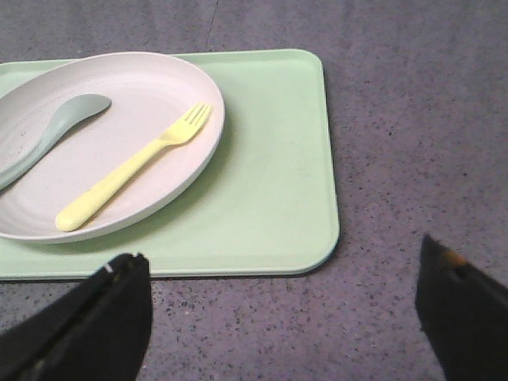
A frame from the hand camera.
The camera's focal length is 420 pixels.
### Reading the photo left to right like a line of English text, do you come to the plate at (151, 88) before or after the photo's centre?
before

### Is the plate at (151, 88) closer to the image's right edge than to its left edge?
no

